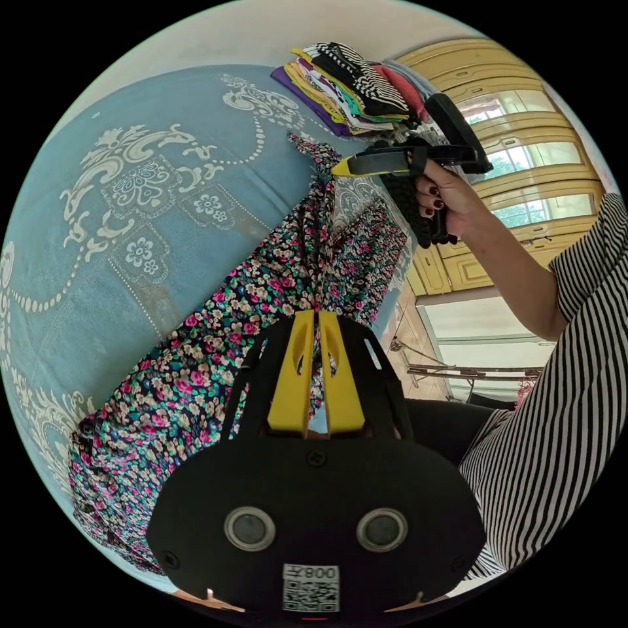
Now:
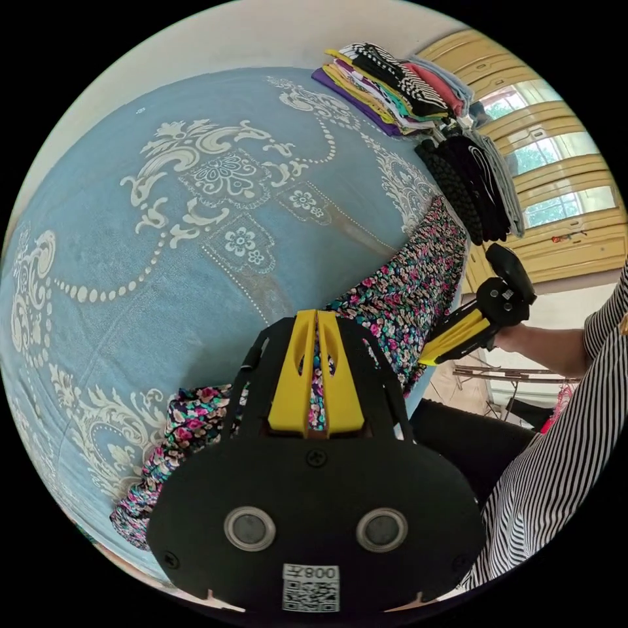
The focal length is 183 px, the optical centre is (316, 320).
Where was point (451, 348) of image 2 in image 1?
moved
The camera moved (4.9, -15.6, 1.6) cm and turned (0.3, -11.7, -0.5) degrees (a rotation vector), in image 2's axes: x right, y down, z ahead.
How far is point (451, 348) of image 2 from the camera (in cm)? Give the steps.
Same point in image 1: it moved, so can't triangulate
Depth by eye ≈ 21.5 cm
